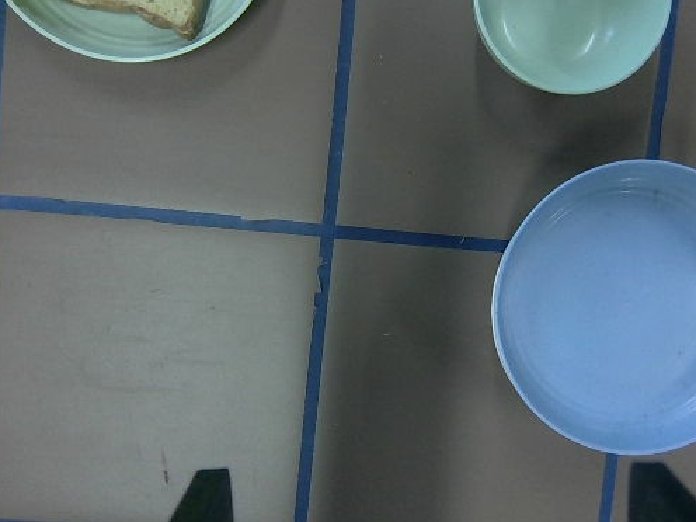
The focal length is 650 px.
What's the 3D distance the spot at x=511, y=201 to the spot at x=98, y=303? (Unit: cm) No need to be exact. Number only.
32
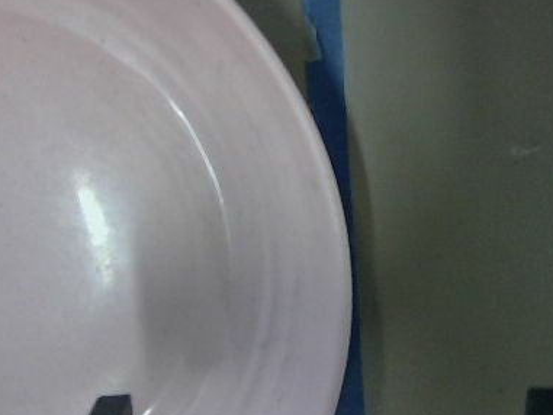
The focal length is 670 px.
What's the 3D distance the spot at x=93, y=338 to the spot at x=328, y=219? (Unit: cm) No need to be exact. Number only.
8
